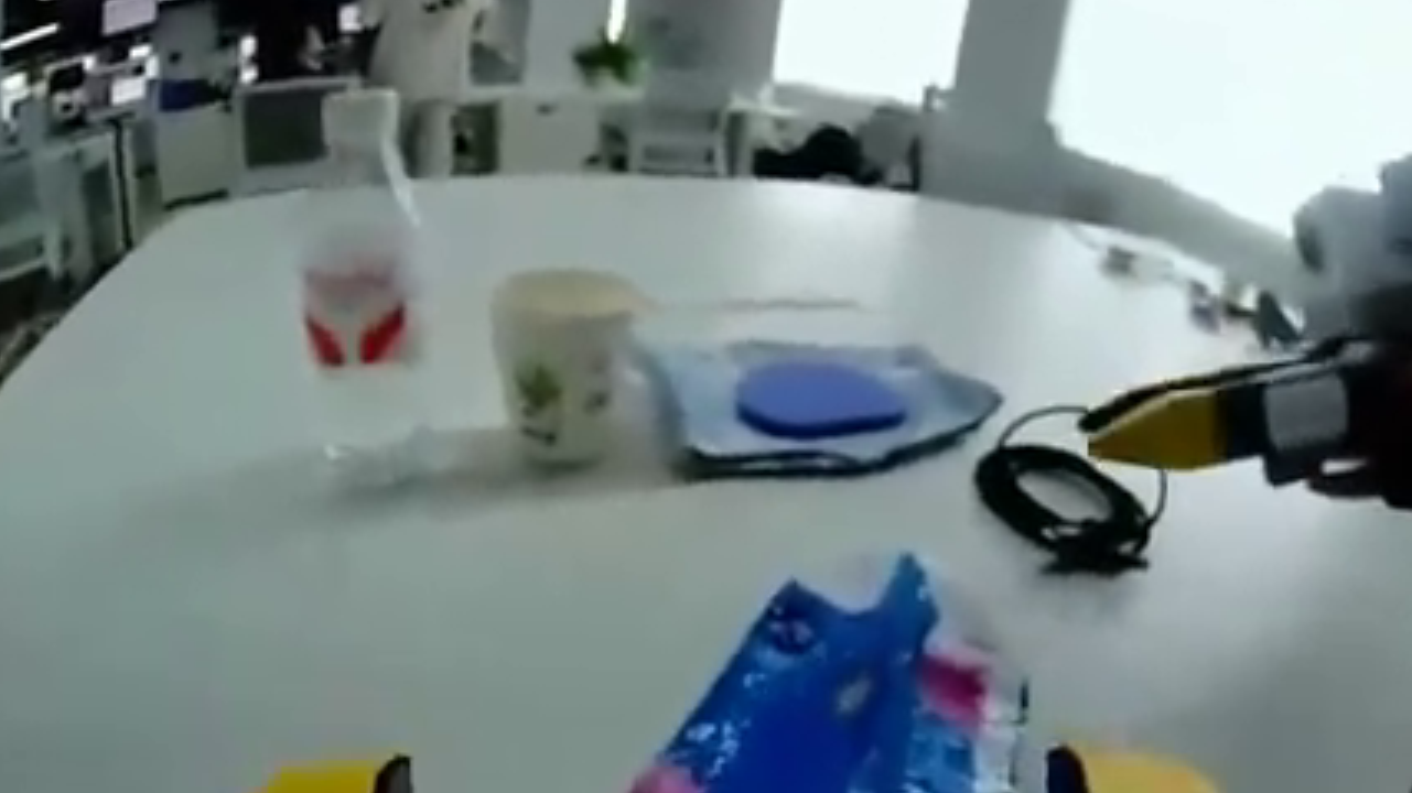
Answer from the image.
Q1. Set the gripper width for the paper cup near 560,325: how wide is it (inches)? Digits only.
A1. 2.1

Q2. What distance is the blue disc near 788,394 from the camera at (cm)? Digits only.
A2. 40.8

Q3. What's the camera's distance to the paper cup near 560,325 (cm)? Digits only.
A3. 29.2

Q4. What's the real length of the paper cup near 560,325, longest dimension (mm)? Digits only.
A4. 96

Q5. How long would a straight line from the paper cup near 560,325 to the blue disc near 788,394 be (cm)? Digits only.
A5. 16.1

